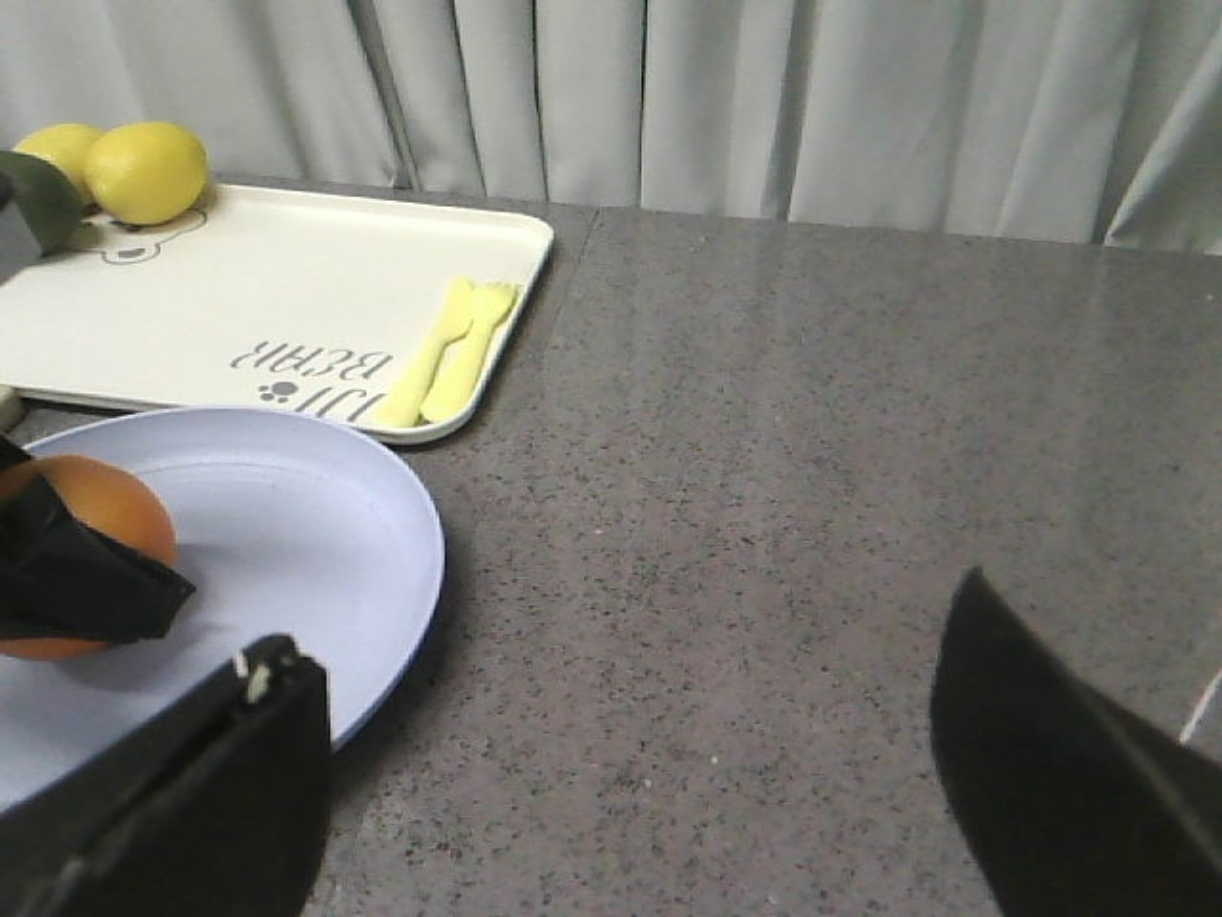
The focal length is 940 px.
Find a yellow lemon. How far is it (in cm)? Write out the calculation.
Location: (146, 170)
Endpoints: (146, 123), (146, 224)
Size in pixels = 224 − 123 = 101 px
Physical size ≈ 6.7 cm
Depth = focal length × physical size ÷ size in pixels = 940 × 6.7 ÷ 101 = 62.4 cm
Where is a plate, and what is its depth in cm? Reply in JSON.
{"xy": [312, 543], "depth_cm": 41.0}
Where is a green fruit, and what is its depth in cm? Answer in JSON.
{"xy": [48, 201], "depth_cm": 59.1}
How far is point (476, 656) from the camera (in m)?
0.368
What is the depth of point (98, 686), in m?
0.351
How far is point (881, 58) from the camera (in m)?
0.632
